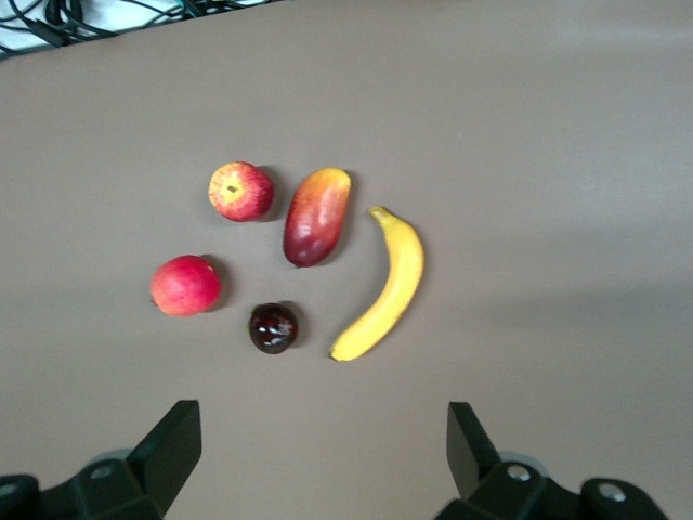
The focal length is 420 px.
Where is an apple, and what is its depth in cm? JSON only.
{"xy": [239, 192], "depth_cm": 47.2}
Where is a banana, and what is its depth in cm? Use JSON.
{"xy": [387, 287], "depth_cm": 48.1}
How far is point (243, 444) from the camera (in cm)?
56.6
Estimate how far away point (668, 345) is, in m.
0.47
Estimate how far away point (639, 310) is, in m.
0.47
